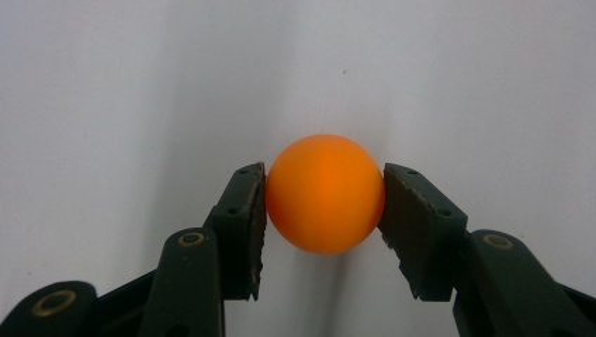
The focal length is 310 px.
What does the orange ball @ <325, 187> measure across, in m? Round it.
0.04 m
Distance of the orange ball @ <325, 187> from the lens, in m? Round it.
0.08 m
